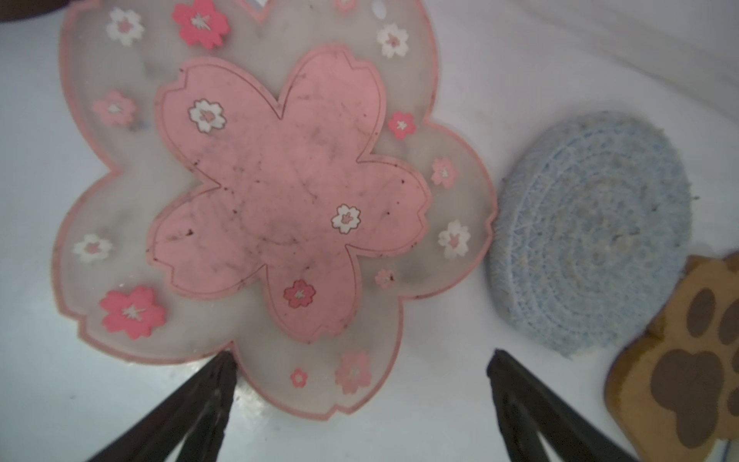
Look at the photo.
With respect to the fingers, the grey round coaster at (592, 228) is located on the right.
The straight-line distance between the gripper tips and the pink flower coaster at (280, 191) is 65mm.
Measured along the approach axis, the fingertips are short of the grey round coaster at (592, 228) by 40mm.
